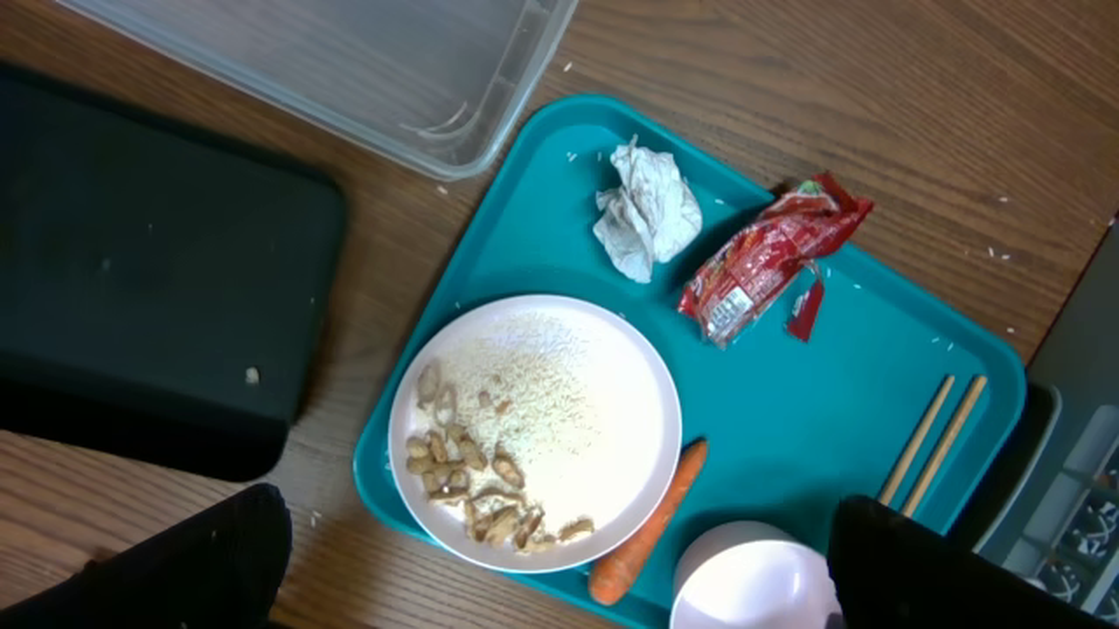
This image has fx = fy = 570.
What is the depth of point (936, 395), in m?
0.413
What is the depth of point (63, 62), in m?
0.310
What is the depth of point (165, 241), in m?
0.329
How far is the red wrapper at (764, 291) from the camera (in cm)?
34.4
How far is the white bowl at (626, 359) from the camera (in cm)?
36.3
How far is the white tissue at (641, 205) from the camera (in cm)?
33.1
